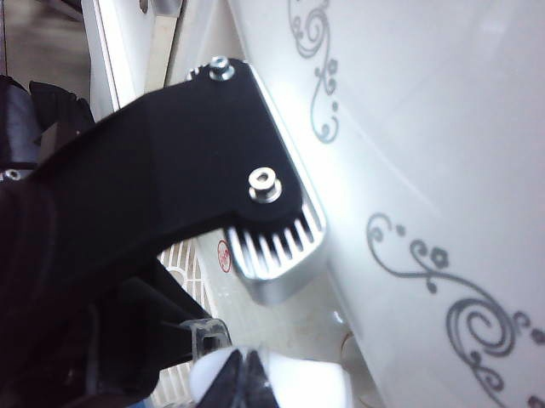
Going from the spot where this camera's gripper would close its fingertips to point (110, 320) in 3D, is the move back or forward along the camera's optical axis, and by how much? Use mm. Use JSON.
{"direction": "forward", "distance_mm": 20}

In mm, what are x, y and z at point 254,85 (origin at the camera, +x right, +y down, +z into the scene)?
(-6, -31, 103)

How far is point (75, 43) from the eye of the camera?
1131 millimetres

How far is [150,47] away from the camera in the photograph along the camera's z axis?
370mm

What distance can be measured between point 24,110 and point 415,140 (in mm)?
598

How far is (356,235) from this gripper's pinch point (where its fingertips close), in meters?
0.043

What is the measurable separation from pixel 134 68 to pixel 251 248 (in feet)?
1.344

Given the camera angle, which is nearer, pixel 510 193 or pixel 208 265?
pixel 510 193

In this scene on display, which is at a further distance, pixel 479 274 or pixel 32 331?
pixel 32 331

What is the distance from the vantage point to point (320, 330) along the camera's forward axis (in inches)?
8.03

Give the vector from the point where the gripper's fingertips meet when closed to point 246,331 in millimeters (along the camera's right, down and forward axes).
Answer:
(-14, 60, 197)

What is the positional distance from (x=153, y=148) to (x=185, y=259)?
267 millimetres

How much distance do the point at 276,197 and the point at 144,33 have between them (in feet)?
1.183

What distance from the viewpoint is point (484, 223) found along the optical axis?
0.075 meters

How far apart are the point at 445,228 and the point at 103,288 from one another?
0.080m

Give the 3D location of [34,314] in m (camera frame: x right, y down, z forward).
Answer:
(-0.059, 0.027, 0.095)

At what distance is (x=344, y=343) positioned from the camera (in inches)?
7.35

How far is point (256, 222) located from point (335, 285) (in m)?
0.047

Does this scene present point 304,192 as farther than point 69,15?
No

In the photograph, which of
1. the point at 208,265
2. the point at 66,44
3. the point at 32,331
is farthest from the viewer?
the point at 66,44

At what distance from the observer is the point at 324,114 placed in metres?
0.114

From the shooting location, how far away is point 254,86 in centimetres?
10.3

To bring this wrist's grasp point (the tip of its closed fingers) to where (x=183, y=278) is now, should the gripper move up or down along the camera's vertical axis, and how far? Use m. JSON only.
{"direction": "down", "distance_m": 0.029}

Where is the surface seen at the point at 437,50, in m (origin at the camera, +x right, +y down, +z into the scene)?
(0.033, -0.031, 0.080)

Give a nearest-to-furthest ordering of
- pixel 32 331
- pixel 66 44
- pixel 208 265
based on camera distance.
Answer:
pixel 32 331
pixel 208 265
pixel 66 44

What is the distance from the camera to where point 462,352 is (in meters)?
0.081

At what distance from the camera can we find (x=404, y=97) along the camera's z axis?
88mm
